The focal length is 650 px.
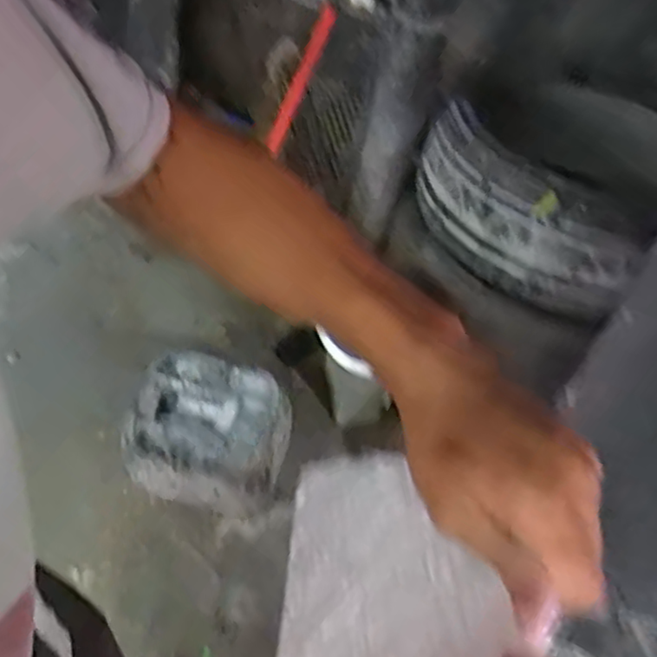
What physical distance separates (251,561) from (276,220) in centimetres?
107.1

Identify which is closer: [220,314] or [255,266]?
[255,266]

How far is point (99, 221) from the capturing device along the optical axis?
5.326ft

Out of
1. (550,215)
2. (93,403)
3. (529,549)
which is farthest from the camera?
(93,403)

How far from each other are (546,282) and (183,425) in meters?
0.74

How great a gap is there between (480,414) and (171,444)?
995mm

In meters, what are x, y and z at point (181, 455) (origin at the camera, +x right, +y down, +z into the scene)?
(-0.277, 0.237, 1.199)

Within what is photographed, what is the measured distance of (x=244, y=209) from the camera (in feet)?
1.12

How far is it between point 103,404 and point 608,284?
1.00 meters

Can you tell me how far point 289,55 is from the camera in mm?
1856

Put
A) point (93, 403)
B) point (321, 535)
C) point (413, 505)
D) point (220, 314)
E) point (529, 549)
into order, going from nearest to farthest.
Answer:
point (529, 549) → point (413, 505) → point (321, 535) → point (93, 403) → point (220, 314)

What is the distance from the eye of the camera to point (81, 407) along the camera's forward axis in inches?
51.65

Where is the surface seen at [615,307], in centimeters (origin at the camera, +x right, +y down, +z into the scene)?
(50.5, -4.0, 121.8)

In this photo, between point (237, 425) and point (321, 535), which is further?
point (237, 425)

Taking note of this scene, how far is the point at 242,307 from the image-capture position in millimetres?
1562

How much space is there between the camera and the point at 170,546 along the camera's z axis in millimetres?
1274

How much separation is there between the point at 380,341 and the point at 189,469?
3.064ft

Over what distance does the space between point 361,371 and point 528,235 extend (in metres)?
0.40

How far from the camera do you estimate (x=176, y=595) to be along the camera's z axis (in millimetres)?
1239

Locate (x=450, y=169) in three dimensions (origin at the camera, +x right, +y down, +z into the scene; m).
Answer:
(0.234, -0.313, 1.293)

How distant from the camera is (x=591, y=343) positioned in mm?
1287

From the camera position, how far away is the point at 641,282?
115.9cm

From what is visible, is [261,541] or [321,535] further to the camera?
[261,541]
